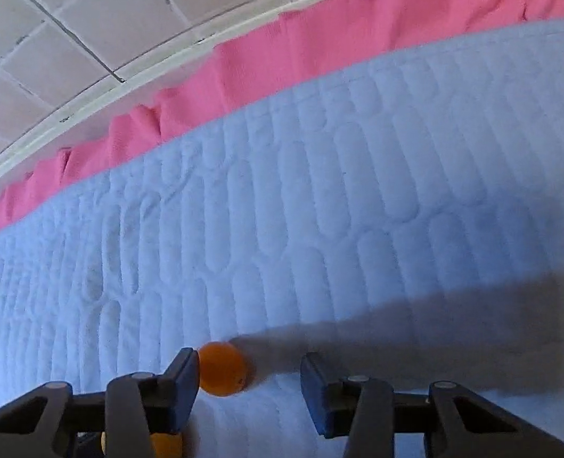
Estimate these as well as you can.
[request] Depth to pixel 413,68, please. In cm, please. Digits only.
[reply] 20.3
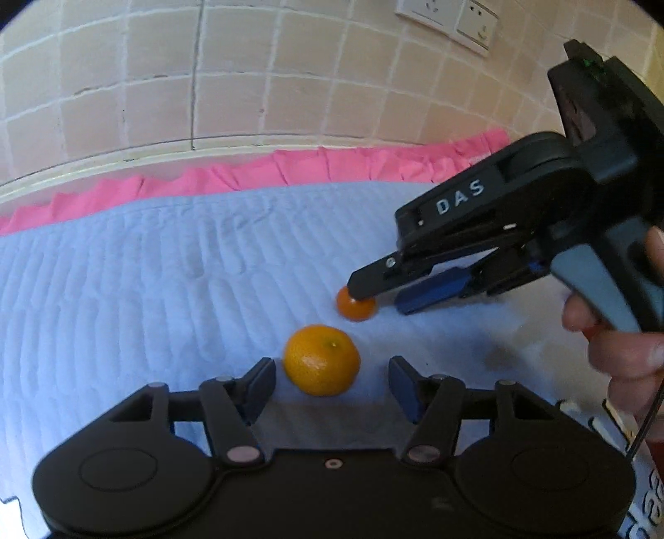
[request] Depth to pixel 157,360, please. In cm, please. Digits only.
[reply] 14.7
